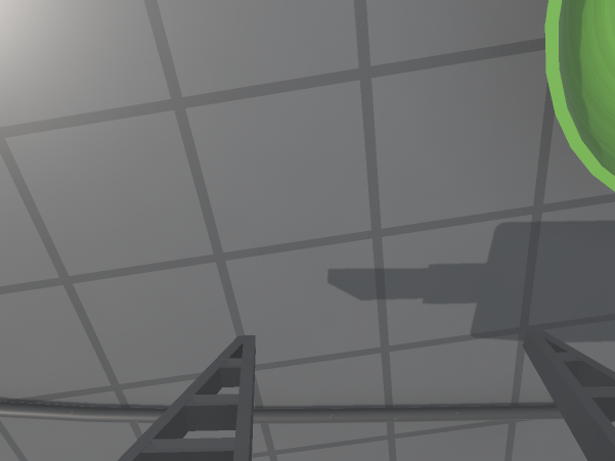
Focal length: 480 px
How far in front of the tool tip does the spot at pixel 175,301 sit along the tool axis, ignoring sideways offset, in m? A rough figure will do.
0.04 m
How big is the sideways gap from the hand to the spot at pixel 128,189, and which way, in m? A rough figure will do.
left: 0.08 m
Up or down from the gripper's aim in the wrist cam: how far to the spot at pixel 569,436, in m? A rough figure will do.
down: 0.10 m
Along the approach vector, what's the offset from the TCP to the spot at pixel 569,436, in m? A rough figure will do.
0.04 m
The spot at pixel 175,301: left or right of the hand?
left
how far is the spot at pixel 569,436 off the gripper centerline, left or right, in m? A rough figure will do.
right: 0.10 m
